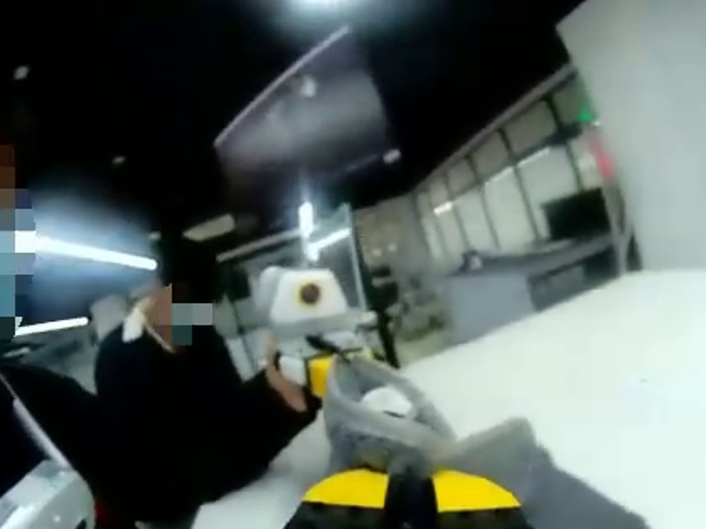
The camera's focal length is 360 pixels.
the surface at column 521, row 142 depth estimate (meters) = 3.87
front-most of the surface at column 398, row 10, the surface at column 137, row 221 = surface at column 398, row 10
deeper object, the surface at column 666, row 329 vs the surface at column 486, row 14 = surface at column 486, row 14
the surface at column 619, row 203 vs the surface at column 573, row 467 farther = surface at column 619, row 203
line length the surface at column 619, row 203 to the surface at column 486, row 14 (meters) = 1.89
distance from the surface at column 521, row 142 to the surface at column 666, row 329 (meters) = 4.17
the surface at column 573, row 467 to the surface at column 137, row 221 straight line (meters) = 4.40
